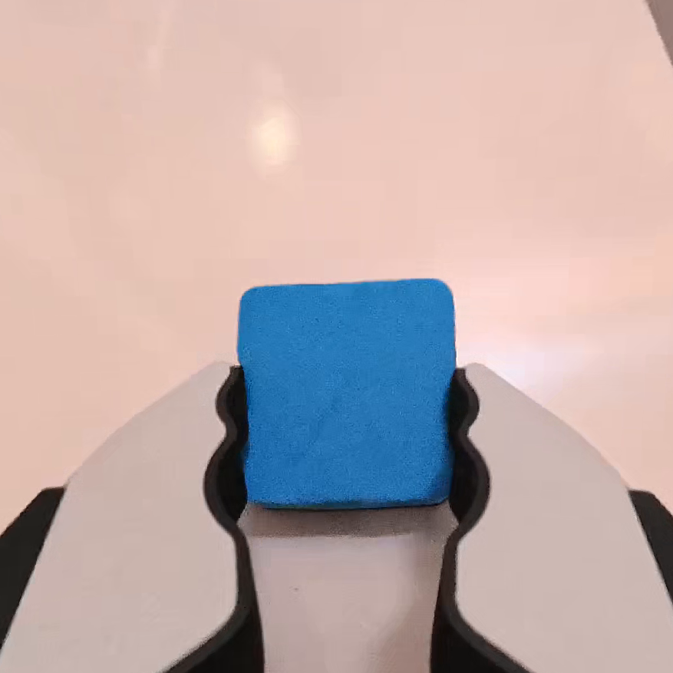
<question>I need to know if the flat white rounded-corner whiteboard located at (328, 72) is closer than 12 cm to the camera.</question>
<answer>no</answer>
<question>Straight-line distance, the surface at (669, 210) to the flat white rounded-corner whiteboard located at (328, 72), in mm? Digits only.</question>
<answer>103</answer>
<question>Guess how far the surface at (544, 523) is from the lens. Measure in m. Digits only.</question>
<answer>0.083</answer>
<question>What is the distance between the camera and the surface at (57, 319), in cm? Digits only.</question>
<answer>17.0</answer>
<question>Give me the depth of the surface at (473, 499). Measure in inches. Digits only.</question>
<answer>3.8</answer>
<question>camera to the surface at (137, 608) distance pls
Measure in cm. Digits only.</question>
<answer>7.1</answer>
